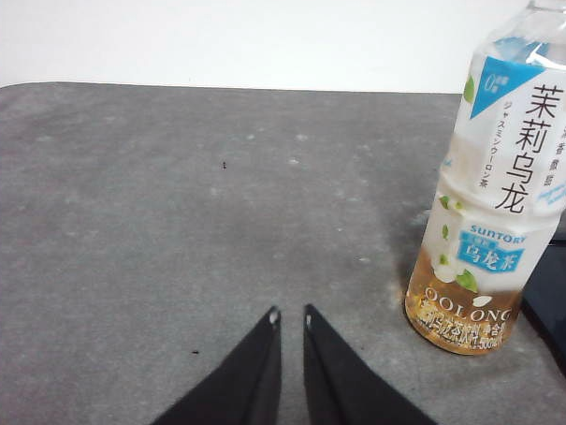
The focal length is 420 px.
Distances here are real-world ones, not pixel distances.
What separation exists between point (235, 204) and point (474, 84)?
0.831ft

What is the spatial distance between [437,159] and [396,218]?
0.152 meters

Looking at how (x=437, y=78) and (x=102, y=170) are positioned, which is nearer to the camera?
(x=102, y=170)

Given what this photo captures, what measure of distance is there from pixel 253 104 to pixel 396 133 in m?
0.218

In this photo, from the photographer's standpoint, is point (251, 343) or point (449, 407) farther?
point (449, 407)

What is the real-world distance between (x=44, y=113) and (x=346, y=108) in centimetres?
41.7

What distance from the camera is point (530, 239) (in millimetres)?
201

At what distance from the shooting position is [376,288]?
1.003ft

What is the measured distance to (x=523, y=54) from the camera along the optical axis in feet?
0.559

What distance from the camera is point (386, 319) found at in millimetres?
281

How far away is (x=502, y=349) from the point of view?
262mm

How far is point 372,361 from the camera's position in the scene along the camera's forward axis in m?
0.252

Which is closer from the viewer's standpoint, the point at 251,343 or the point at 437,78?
the point at 251,343

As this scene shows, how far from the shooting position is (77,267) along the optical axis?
31.6cm

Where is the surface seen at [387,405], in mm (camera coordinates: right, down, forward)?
(18, 33, 72)

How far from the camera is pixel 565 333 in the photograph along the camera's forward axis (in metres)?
0.271

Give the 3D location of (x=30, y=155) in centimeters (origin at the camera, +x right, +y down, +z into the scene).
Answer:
(-27.1, -6.1, 46.7)
